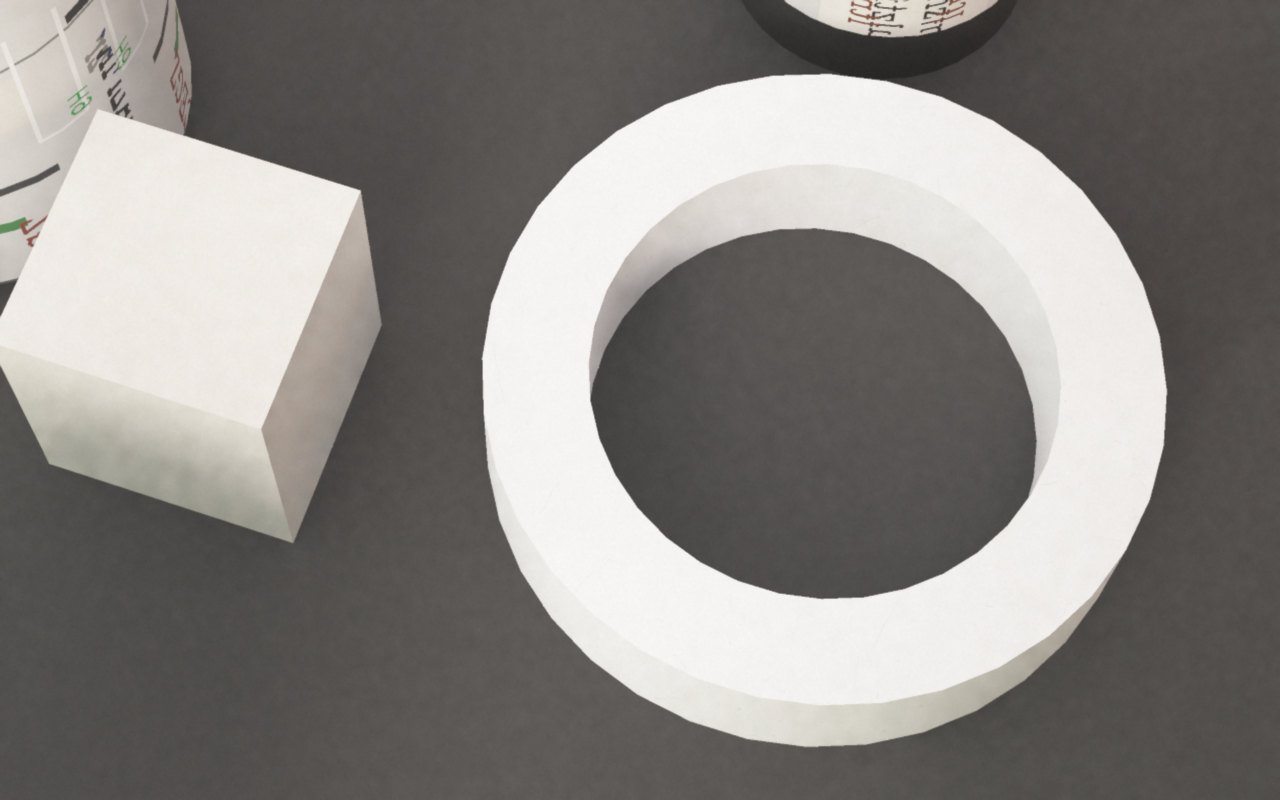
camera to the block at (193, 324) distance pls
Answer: 40.1cm
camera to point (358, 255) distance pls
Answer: 42.2cm
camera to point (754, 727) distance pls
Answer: 42.3cm
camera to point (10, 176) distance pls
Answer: 42.2cm
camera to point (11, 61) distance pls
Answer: 39.5cm
